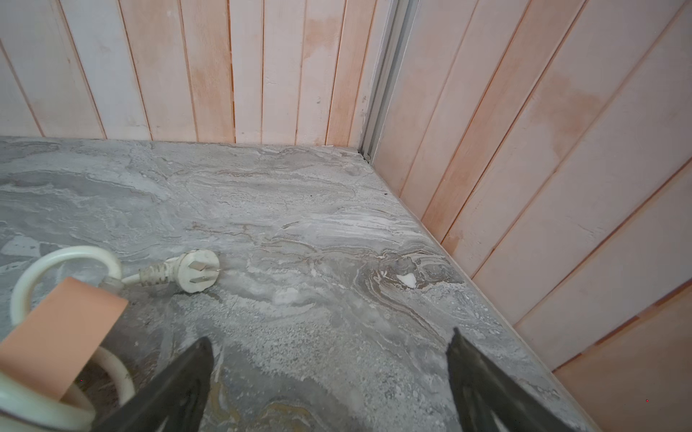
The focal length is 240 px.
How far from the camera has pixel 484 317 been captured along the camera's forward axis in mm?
240

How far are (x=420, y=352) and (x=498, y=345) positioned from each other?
7.9 centimetres

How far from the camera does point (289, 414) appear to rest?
15.7cm

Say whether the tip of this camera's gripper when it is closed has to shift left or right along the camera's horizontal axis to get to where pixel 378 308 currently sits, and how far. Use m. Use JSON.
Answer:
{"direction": "right", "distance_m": 0.043}

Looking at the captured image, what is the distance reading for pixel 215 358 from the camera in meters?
0.174

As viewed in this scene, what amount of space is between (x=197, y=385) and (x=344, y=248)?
0.206 meters

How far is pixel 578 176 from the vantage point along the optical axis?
23.0cm

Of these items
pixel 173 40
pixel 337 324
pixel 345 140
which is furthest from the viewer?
pixel 345 140

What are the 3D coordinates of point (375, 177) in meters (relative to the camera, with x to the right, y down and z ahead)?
(0.077, -0.060, 0.436)

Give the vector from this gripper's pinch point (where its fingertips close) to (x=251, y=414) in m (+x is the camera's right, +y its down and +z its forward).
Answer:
(-0.052, 0.069, 0.059)

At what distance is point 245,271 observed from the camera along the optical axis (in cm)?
23.5

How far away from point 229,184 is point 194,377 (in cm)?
28.9

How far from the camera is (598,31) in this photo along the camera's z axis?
0.215 metres

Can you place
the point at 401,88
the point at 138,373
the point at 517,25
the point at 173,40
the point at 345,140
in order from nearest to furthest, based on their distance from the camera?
the point at 138,373
the point at 517,25
the point at 173,40
the point at 401,88
the point at 345,140

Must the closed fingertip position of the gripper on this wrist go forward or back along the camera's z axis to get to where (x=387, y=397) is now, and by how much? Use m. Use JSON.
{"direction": "forward", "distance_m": 0.079}

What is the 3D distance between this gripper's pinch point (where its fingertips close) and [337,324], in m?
0.121

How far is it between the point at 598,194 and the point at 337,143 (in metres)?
0.401

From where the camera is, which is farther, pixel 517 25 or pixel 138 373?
pixel 517 25

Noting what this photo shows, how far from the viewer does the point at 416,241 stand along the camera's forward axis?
1.032 ft

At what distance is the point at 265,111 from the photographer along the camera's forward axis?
0.452 meters

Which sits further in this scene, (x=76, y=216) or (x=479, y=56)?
(x=479, y=56)

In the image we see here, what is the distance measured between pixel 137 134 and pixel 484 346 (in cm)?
55.7

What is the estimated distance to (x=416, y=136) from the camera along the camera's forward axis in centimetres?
41.0

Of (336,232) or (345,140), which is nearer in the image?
(336,232)

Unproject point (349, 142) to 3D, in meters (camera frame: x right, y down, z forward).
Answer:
(0.037, -0.145, 0.527)

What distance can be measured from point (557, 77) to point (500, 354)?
0.256 meters

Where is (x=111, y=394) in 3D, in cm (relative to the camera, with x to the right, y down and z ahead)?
(-13.7, 10.5, 15.0)
